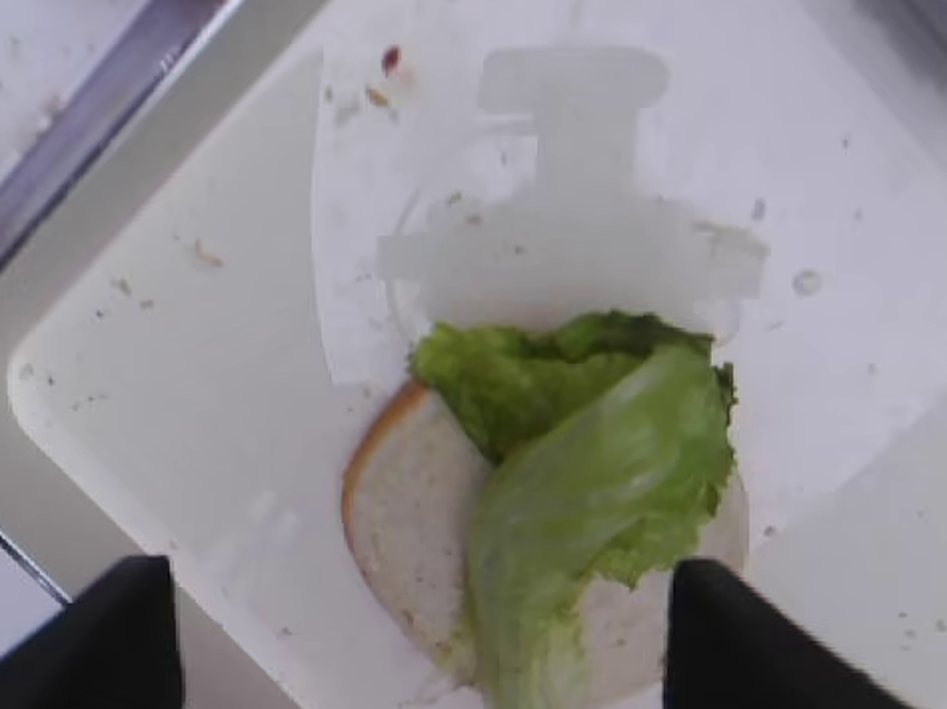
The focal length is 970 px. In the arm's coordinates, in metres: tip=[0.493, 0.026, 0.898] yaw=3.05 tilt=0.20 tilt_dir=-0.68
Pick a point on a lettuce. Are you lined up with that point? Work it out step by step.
Lettuce: pixel (600, 478)
Spot straight below the gripper: (497, 400)
Offset right in the picture ≈ 0.023 m
Offset up in the picture ≈ -0.008 m
Picture right, in the arm's axes = (cos(yaw), sin(yaw)) = (cos(3.05), sin(3.05)) = (-0.996, 0.091)
Picture up, in the arm's axes = (-sin(yaw), cos(yaw)) = (-0.091, -0.996)
Move = offset right * picture right + offset up * picture up = 0.023 * (-0.996, 0.091) + (-0.008) * (-0.091, -0.996) = (-0.022, 0.010) m
New position = tip + move = (0.493, 0.026) + (-0.022, 0.010) = (0.471, 0.036) m
Distance to move = sqrt((-0.022)^2 + 0.010^2) = 0.024 m
Lined up (within 0.02 m)? 0.024 >= 0.02, so no
